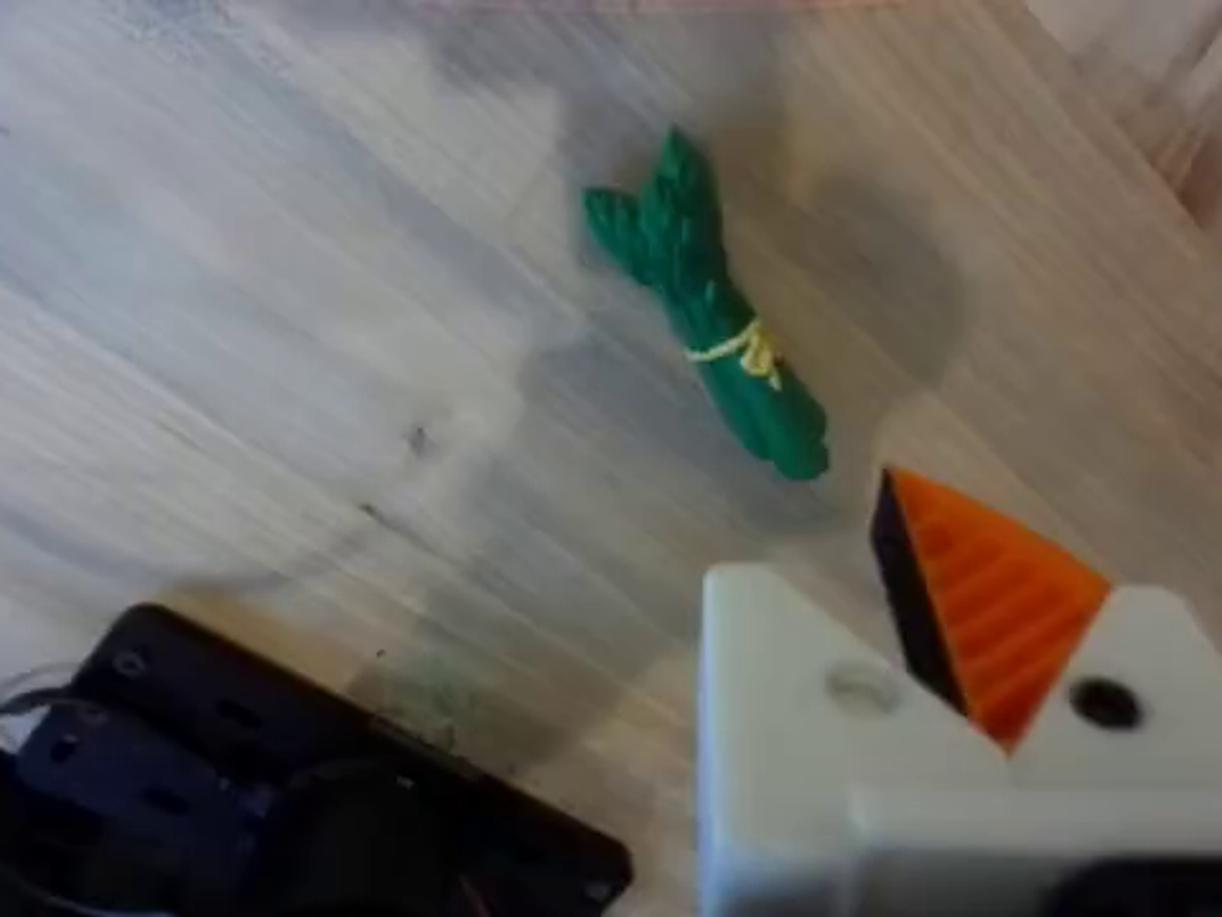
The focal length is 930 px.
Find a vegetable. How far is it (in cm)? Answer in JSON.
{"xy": [714, 342], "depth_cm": 25.7}
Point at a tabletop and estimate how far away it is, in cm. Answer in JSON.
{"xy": [230, 304], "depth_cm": 25.0}
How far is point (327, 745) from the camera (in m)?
0.298
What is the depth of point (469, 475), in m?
0.281
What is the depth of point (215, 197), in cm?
23.8
